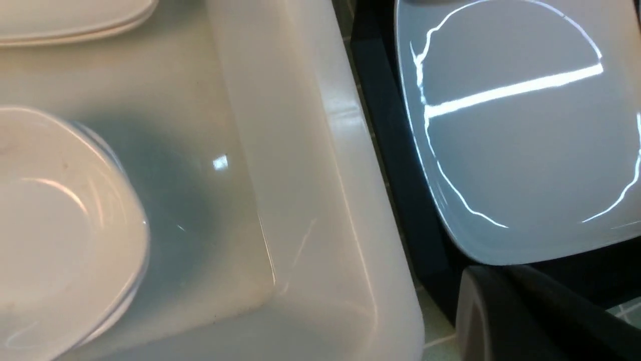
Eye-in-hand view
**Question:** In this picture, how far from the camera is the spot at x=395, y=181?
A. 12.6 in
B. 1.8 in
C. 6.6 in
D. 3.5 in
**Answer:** A. 12.6 in

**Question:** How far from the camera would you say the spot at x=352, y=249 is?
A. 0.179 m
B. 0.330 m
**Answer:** A. 0.179 m

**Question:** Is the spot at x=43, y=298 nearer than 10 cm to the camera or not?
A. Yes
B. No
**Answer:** B. No

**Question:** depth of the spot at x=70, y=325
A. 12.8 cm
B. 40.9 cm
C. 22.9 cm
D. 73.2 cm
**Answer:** C. 22.9 cm

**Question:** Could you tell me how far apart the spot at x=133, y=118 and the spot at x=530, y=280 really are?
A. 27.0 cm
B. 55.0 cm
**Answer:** A. 27.0 cm

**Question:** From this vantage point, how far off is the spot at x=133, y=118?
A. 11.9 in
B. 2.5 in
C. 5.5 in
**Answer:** A. 11.9 in

